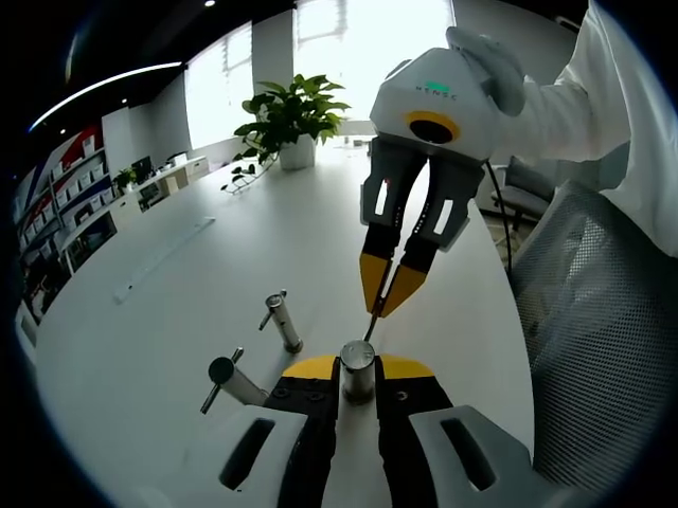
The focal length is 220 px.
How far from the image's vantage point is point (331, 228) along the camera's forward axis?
36.9cm

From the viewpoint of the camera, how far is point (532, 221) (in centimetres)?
168.1

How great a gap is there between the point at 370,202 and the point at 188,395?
237mm

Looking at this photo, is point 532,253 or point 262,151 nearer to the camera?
point 532,253

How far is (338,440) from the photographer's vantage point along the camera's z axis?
12.2 centimetres

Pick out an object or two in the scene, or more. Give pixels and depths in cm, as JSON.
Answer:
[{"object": "potted plant", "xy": [291, 115], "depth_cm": 61.0}]

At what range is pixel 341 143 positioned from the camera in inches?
49.52

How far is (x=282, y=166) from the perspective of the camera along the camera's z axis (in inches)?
29.16

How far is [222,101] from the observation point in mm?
2282

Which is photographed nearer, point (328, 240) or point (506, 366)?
point (506, 366)

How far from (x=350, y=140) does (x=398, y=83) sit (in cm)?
139.5

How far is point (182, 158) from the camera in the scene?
2498 millimetres

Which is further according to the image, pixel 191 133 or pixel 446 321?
pixel 191 133

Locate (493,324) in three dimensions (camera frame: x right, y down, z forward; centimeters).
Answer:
(14.8, 7.0, 19.5)

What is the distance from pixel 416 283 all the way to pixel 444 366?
86mm

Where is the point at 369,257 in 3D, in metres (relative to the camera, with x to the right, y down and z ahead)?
(0.011, 0.000, 0.159)

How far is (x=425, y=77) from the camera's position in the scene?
0.233 ft

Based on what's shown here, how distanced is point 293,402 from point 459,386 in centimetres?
14.8
